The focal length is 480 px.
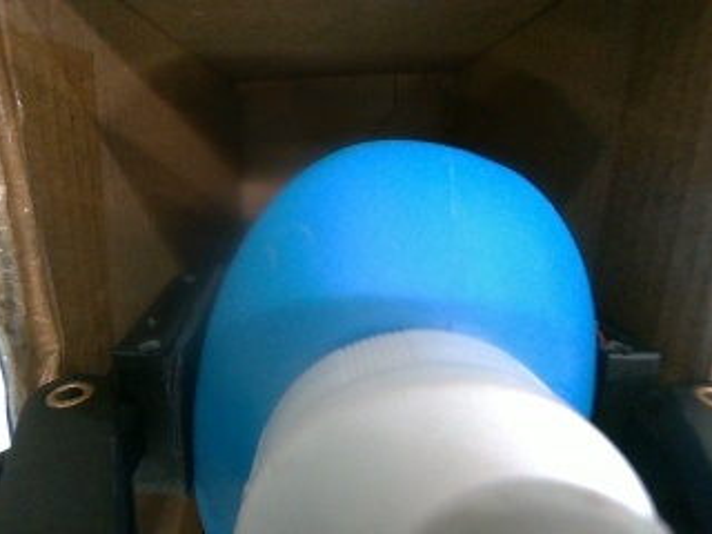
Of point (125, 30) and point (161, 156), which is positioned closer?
point (125, 30)

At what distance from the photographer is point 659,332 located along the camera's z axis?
76mm

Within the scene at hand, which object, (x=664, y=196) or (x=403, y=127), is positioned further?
(x=403, y=127)

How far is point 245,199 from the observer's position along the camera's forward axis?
0.21 meters

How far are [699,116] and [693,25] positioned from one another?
0.01 m

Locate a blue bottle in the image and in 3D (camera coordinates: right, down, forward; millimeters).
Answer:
[397,268], at (5, 0, 67)

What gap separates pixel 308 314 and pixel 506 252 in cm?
3.0

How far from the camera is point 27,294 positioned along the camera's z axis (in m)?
0.06

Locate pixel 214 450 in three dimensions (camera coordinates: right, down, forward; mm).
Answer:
(-22, 28, 72)

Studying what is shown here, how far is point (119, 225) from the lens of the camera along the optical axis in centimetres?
8.9

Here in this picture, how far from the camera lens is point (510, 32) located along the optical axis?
5.04 inches

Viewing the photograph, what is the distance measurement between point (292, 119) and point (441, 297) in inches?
6.45

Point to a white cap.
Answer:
(441, 443)

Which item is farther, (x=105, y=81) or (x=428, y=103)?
(x=428, y=103)

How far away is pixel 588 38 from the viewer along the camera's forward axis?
10.1 cm

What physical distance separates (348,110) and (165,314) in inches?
6.08

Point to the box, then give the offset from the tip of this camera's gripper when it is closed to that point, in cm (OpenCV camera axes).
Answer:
(116, 167), offset (-4.4, -2.6, -2.6)

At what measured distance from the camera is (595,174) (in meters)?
0.10

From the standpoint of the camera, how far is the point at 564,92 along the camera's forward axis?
0.11 metres

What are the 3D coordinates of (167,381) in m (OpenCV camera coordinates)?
(-0.028, 0.017, 0.069)
